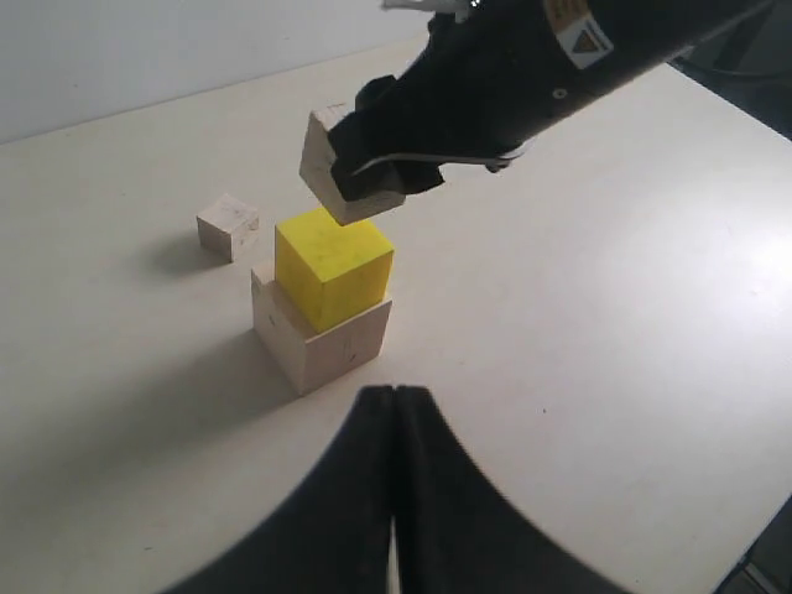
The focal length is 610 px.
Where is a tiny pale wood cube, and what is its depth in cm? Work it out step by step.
Position in the image: (229, 222)
Edge pixels: (200, 212), (254, 240)
Span in the image = sqrt((254 - 200)^2 + (240 - 212)^2) = 61 px
True span ≈ 5.5 cm
Distance = focal length * true span / span in the image = 610 * 5.5 / 61 = 55.0 cm
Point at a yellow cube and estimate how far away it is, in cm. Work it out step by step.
Position in the image: (331, 266)
Edge pixels: (307, 212), (360, 312)
Span in the image = sqrt((360 - 307)^2 + (312 - 212)^2) = 113 px
True span ≈ 8.2 cm
Distance = focal length * true span / span in the image = 610 * 8.2 / 113 = 44.3 cm
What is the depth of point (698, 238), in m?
0.69
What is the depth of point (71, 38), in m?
0.60
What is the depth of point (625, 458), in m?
0.49
